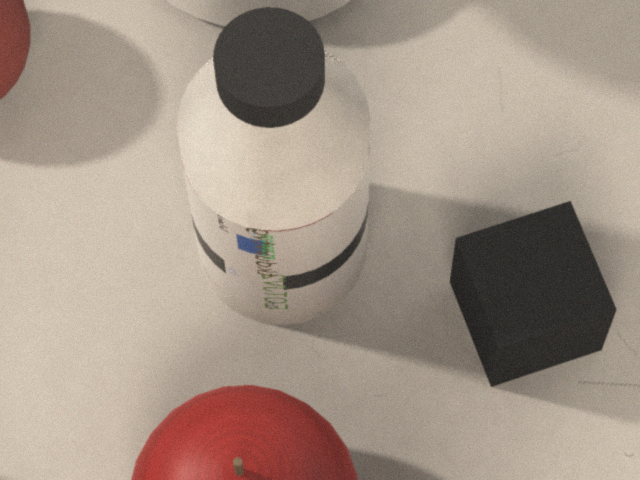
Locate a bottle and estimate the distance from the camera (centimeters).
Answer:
(277, 169), 55.9 centimeters

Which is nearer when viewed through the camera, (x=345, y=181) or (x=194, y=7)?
(x=345, y=181)

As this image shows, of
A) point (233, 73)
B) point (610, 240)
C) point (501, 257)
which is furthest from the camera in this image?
point (610, 240)

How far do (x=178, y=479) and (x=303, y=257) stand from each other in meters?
0.078

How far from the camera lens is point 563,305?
2.021 ft

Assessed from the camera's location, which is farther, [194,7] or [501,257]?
[194,7]

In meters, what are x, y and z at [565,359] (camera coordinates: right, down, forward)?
(0.079, 0.038, 0.646)

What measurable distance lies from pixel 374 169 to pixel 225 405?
0.407 feet

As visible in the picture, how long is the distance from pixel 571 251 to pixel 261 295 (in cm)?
9.7

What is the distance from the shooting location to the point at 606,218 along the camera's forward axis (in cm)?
66.8

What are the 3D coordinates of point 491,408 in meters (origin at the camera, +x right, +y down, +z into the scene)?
(0.055, 0.054, 0.644)

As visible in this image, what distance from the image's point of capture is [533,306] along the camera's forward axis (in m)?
0.616

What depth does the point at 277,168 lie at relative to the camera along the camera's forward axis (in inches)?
21.98

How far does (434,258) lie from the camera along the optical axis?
0.663 meters

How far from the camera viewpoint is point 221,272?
63.0cm

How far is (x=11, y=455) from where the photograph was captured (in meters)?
0.640

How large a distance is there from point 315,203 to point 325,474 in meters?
0.079

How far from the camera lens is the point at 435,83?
0.688 metres
